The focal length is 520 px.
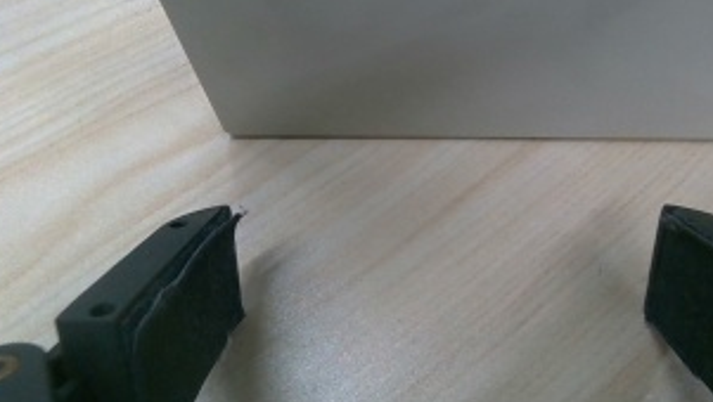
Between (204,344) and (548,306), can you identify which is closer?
(204,344)

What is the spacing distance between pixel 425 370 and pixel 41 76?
12.8 cm

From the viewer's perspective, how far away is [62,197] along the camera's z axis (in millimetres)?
127

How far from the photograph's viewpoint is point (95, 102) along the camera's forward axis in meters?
0.141

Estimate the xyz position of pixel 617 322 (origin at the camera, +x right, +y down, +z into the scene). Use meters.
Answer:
(0.055, 0.026, 0.105)

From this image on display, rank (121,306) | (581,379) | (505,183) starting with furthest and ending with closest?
(505,183)
(581,379)
(121,306)

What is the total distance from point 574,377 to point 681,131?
0.067 metres

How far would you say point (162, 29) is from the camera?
0.499ft

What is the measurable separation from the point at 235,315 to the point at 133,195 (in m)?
0.043

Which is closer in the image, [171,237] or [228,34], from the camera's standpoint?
[171,237]

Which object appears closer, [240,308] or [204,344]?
[204,344]

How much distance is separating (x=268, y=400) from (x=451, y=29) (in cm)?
8.2

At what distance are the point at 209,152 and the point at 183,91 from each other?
0.022m

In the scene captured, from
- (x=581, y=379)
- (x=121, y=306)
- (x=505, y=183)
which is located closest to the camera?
(x=121, y=306)

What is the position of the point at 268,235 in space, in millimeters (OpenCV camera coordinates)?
(-20, 8, 119)

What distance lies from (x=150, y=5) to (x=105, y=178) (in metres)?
0.060

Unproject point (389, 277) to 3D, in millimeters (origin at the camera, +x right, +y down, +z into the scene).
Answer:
(7, 17, 113)

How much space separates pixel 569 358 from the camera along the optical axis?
102 mm

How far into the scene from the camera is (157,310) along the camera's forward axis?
6.6 centimetres

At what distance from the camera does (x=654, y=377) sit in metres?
0.099

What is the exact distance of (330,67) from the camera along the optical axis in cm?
11.1

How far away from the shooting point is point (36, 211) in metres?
0.126

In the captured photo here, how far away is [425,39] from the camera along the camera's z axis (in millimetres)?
103
